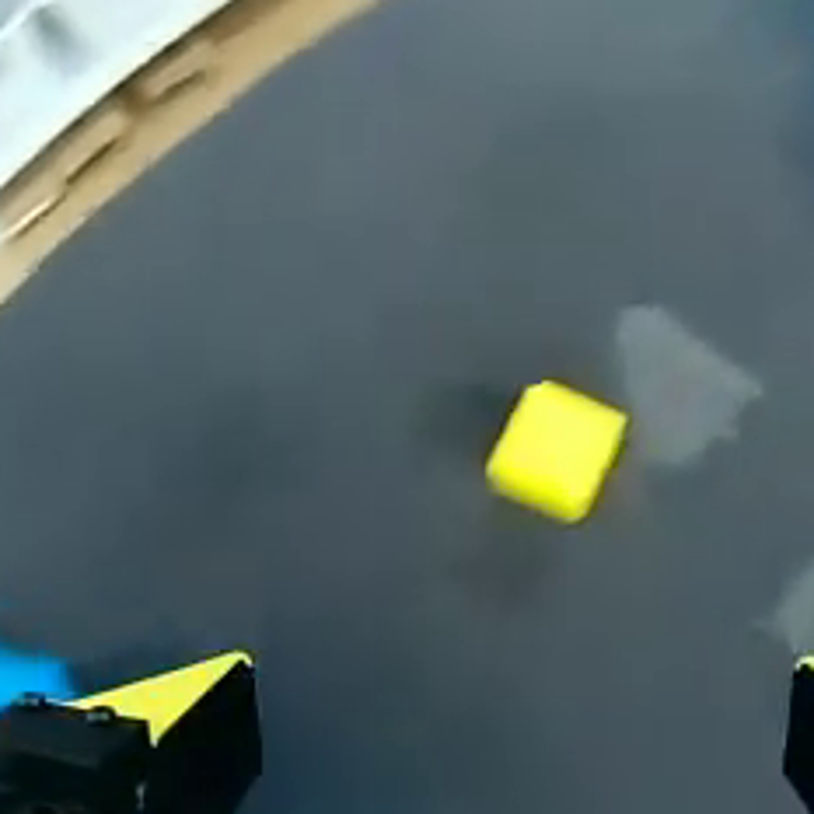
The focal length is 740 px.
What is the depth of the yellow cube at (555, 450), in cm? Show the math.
True size ≈ 3.8 cm
Opposite edges: (529, 504), (584, 395)
Size in the image = √((584 - 529)² + (504 - 395)²) = 122 px
Distance from the camera = focal length · true size / size in the image = 740 · 3.8 / 122 = 23.0 cm
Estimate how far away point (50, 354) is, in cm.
28.3
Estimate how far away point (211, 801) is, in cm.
8.6
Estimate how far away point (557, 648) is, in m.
0.232
